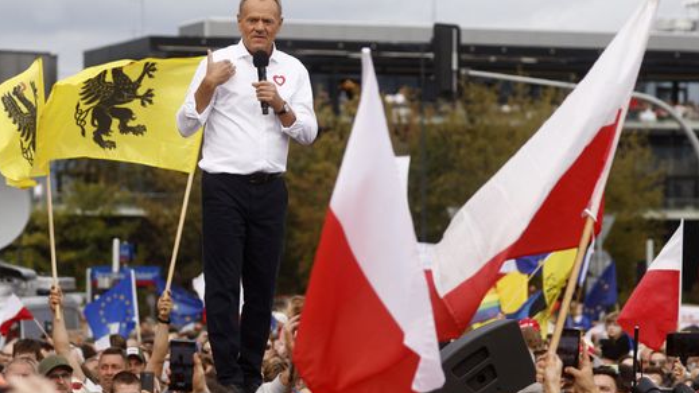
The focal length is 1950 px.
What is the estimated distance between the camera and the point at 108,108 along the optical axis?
42.2 feet

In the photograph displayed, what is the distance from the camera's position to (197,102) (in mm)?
9783

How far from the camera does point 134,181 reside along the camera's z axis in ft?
253

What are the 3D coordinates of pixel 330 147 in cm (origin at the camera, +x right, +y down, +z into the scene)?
(-64, -166, 6564)

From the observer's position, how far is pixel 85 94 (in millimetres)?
12872

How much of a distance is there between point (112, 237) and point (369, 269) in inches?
2569

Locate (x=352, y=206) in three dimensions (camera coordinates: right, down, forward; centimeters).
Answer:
(1, 4, 681)

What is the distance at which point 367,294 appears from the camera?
6729 mm

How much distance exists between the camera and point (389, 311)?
6.71m

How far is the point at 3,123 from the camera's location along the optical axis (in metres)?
13.4

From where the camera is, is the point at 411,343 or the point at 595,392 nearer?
the point at 411,343

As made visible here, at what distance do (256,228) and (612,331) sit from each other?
409 inches

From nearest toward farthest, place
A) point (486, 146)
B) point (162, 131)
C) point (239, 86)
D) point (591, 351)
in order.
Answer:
point (239, 86) → point (162, 131) → point (591, 351) → point (486, 146)

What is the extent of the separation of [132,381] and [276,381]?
283cm

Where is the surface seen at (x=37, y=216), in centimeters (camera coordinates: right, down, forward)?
(-1108, 69, 6917)

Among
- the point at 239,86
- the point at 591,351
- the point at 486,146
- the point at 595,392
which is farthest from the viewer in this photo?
the point at 486,146

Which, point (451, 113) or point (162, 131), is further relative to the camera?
point (451, 113)

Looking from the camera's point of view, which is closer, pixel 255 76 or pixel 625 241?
pixel 255 76

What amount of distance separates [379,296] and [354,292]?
0.32ft

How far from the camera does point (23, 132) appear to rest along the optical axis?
13.3 m

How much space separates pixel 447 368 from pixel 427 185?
58.1 metres

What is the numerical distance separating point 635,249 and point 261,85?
5979 cm

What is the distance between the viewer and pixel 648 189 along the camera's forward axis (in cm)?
7914
